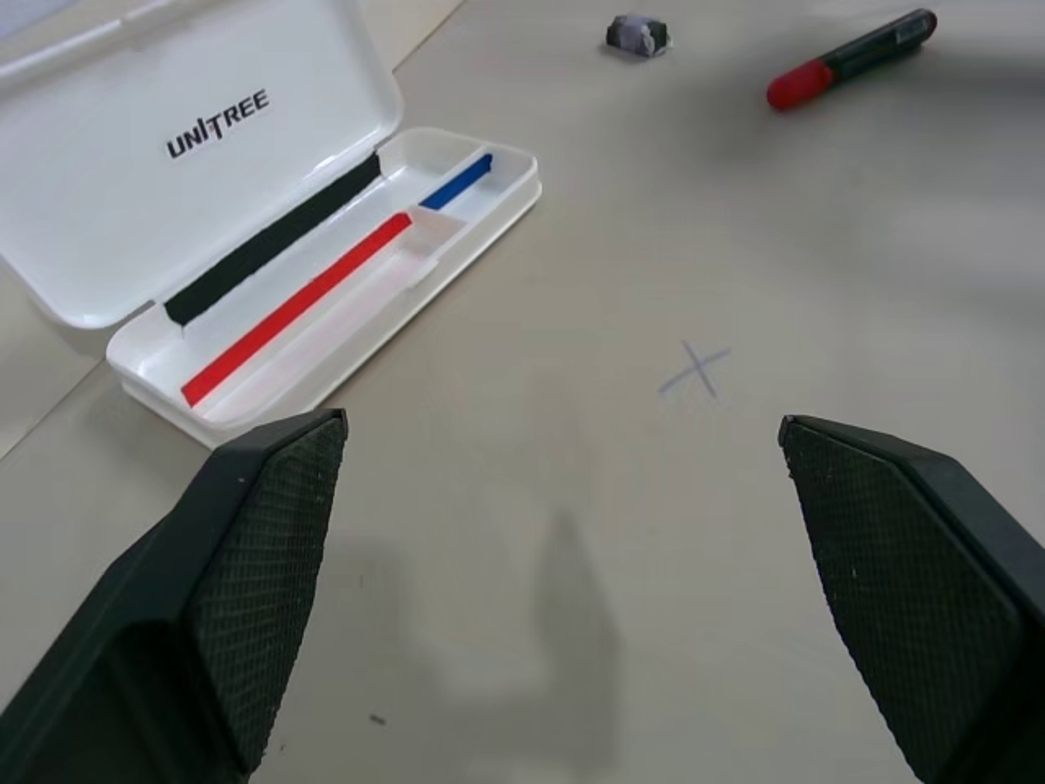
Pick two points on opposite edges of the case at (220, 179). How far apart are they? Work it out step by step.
Physical span ≈ 22.1 cm
Opposite edges: (69, 323), (369, 40)
Span in pixels = √((369 - 69)² + (323 - 40)²) = 412 px
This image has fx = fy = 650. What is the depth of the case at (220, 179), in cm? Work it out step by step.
Depth = focal length · physical span / span in pixels = 650 · 22.1 / 412 = 34.9 cm
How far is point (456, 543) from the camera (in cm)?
20.8
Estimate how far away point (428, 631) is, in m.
0.19
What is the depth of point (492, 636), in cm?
18.7
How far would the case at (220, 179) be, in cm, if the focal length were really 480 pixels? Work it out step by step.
Depth = focal length · physical span / span in pixels = 480 · 22.1 / 412 = 25.7 cm
